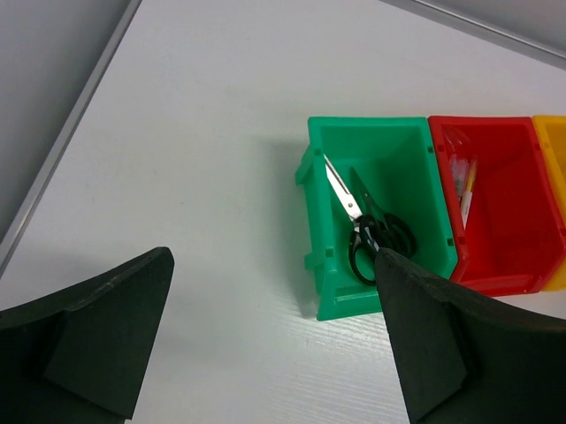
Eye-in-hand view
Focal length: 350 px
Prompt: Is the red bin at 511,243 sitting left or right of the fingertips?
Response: right

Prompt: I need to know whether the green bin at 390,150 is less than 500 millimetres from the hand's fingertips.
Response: Yes.

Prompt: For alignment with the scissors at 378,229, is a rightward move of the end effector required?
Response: Yes.

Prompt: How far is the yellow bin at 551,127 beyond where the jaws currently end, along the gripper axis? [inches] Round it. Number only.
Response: 8

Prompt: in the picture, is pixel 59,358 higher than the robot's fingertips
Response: No.

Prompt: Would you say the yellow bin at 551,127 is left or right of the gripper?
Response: right

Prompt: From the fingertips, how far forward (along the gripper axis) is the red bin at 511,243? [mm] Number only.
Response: 123

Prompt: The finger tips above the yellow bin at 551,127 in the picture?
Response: No.

